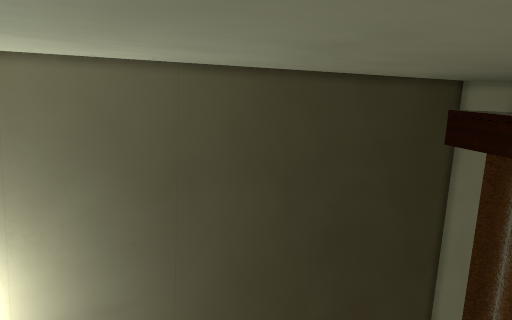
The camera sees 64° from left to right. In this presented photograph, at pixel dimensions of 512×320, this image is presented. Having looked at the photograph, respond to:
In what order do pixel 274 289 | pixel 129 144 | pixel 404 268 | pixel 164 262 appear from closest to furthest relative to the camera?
pixel 129 144
pixel 164 262
pixel 274 289
pixel 404 268

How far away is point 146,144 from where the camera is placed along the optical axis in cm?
137.8

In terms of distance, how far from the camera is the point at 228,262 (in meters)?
1.54

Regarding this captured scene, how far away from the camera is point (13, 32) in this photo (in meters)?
0.65

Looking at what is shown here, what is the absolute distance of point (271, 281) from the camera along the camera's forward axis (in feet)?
5.28

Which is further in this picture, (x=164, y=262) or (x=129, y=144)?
(x=164, y=262)

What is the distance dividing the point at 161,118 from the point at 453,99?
1.18 m

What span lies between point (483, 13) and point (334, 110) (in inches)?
49.05

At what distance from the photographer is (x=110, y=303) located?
4.732 feet

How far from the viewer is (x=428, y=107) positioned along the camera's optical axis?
1671mm

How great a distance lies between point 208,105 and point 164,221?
431mm

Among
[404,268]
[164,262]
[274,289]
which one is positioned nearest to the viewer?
[164,262]

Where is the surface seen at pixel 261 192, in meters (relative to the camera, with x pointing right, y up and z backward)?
(0.020, -0.120, -1.529)

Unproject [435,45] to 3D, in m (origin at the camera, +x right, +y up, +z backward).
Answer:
(0.233, 0.148, -0.537)

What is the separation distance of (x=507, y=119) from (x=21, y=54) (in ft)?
4.68

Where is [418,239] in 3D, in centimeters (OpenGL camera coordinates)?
(69.9, -34.2, -178.0)

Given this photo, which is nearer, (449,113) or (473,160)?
(449,113)

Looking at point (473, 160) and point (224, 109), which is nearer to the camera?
point (224, 109)

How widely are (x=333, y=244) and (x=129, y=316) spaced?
813mm

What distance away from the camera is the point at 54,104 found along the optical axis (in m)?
1.28

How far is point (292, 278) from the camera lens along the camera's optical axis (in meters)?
1.64

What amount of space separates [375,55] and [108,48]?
0.56 metres

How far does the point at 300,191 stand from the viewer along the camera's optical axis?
62.00 inches
